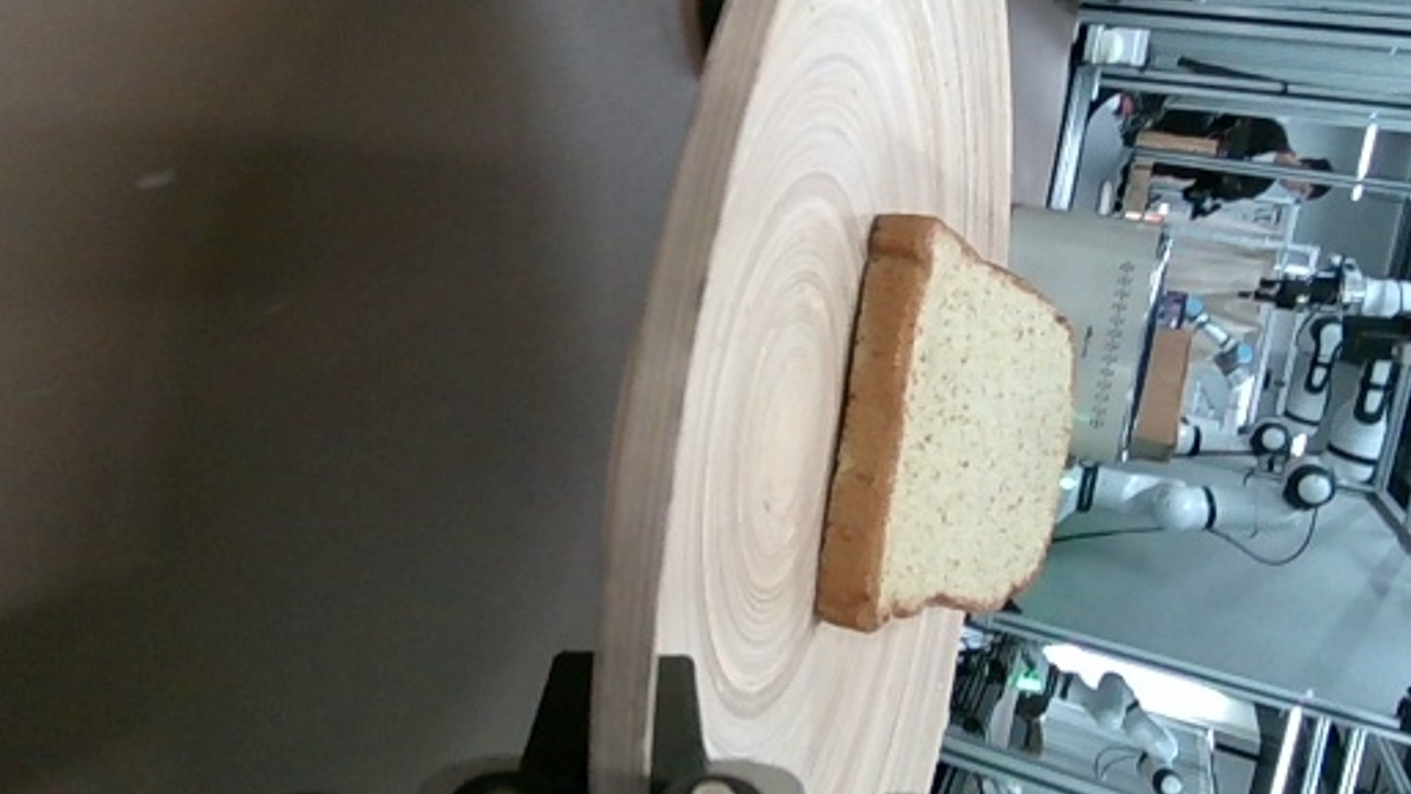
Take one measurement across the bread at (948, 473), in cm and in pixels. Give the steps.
Physical size ≈ 10.4 cm
Endpoints: (928, 601), (982, 259)
Size in the image = √((982 − 928)² + (601 − 259)²) = 346 px
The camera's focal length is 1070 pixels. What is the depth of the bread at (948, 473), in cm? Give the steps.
Depth = focal length × physical size ÷ size in the image = 1070 × 10.4 ÷ 346 = 32.2 cm
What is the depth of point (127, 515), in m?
0.194
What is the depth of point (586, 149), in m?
0.323
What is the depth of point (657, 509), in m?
0.123
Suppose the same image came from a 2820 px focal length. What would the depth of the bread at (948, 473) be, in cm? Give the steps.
Depth = focal length × physical size ÷ size in the image = 2820 × 10.4 ÷ 346 = 84.8 cm
